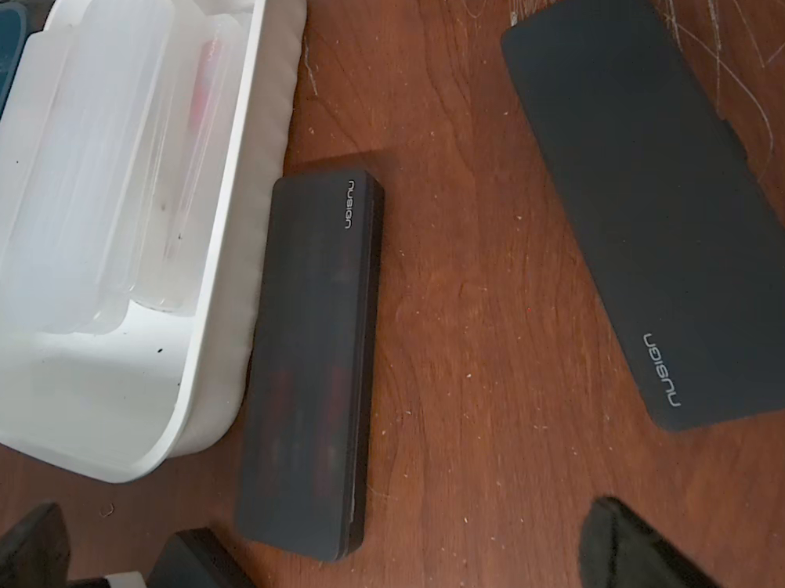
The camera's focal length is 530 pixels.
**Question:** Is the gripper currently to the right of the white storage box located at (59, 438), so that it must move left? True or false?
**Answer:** True

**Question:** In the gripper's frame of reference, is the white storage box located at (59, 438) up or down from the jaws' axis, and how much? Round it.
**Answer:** Down by 17cm

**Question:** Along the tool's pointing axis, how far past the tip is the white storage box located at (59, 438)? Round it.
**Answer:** 18cm

